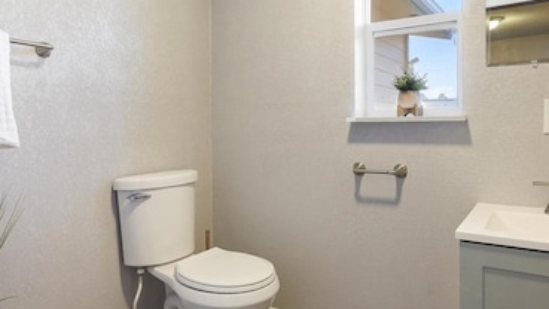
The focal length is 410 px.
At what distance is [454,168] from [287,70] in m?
0.90

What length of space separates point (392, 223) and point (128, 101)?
130 centimetres

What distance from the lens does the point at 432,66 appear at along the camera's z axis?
179 cm

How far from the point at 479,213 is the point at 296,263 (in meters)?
0.95

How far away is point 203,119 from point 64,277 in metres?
1.00

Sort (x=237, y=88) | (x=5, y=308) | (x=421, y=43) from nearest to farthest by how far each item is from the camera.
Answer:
(x=5, y=308)
(x=421, y=43)
(x=237, y=88)

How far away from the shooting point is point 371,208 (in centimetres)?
185

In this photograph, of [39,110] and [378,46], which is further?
[378,46]

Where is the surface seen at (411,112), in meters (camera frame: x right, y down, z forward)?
(0.59, -0.18, 1.76)

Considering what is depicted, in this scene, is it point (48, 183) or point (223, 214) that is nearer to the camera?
point (48, 183)

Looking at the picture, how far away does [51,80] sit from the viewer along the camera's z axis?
163cm

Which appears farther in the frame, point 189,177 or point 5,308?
point 189,177

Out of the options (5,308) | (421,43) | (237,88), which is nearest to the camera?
(5,308)

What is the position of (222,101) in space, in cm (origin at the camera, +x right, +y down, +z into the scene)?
(-28, -30, 229)

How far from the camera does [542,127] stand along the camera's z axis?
1462mm

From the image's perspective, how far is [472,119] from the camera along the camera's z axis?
159 cm

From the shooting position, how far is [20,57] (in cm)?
154

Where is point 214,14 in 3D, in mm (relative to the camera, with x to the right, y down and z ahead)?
(-328, -786, 2287)

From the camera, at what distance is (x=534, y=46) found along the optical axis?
147 centimetres

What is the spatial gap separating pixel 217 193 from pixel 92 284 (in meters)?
0.78

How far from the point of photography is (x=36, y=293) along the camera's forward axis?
5.32 feet

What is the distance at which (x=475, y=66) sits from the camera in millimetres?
1574

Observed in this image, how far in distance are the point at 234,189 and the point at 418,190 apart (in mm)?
991
